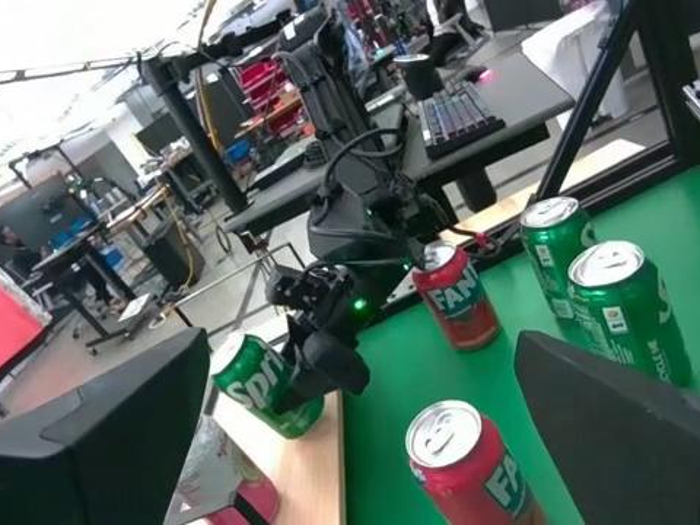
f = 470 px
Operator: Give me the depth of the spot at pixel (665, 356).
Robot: Around 0.380 m.
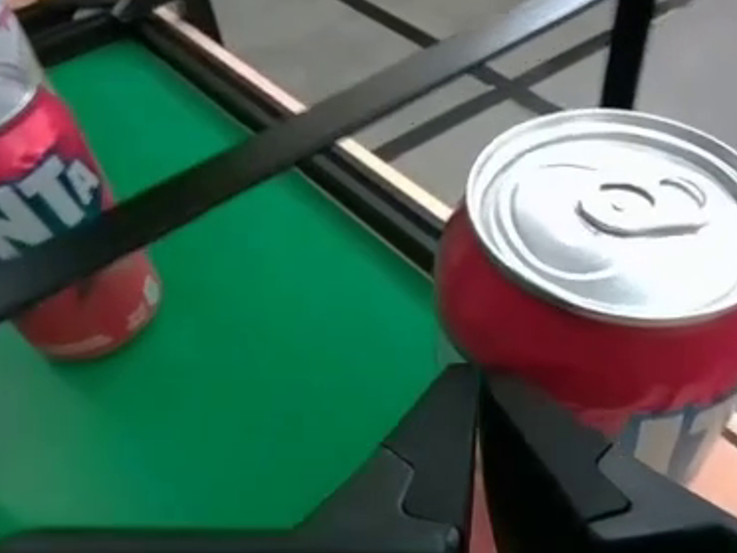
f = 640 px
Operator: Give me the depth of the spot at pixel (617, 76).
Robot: Around 0.165 m.
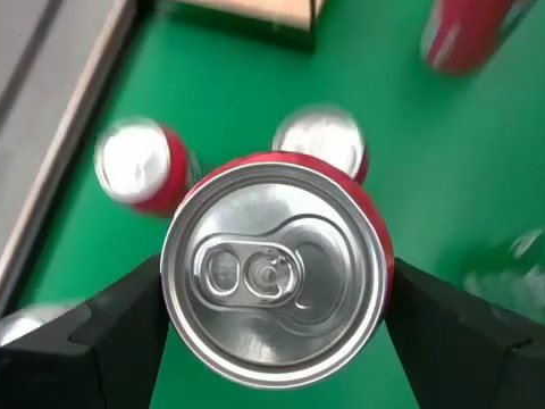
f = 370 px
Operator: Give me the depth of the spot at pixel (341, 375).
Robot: Around 0.317 m.
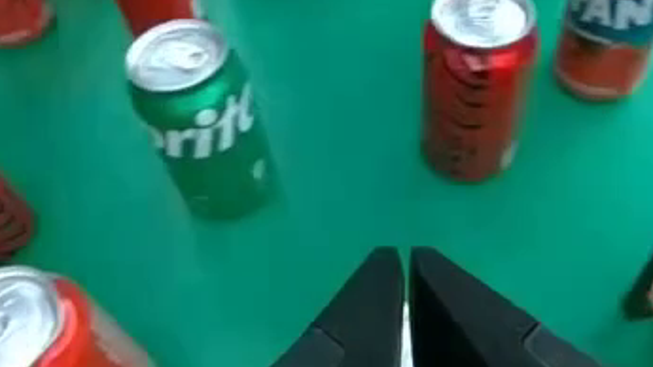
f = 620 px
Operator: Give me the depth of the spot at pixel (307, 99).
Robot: Around 0.472 m.
